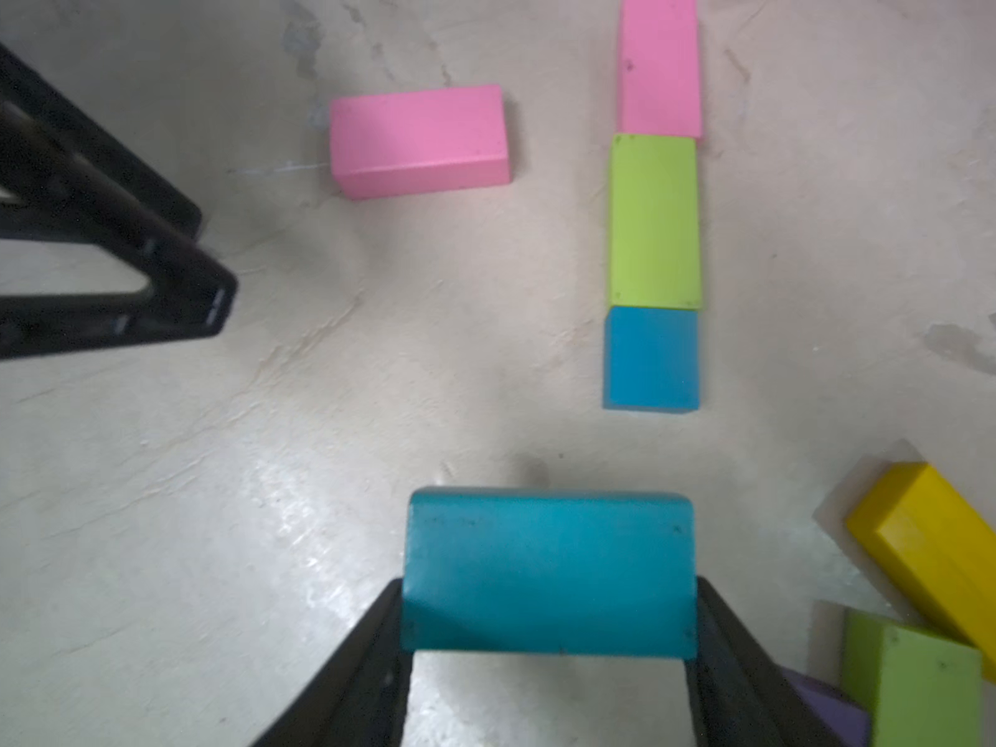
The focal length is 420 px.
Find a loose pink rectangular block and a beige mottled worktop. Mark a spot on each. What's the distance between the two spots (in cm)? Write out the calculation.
Loose pink rectangular block: at (421, 138), depth ≈ 14.7 cm
Beige mottled worktop: at (154, 518), depth ≈ 13.3 cm
Difference in the image plane ≈ 14.4 cm
Depth difference = 14.7 - 13.3 = 1.4 cm
Distance = √(difference in the image plane² + depth difference²) = √(14.4² + 1.4²) = 14.5 cm
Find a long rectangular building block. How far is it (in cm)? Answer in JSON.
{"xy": [549, 576], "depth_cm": 8.8}
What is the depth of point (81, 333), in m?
0.081
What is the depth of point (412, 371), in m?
0.145
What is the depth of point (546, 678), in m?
0.130
